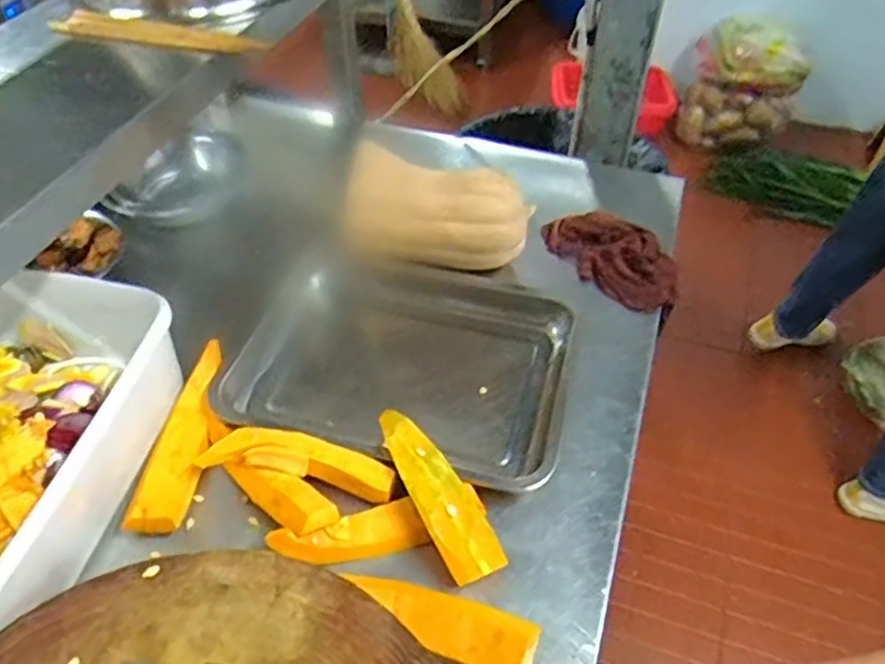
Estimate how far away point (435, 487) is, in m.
0.588
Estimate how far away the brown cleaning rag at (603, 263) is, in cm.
86.9
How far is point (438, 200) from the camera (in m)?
0.754
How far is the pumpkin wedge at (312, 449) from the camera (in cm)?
62.1
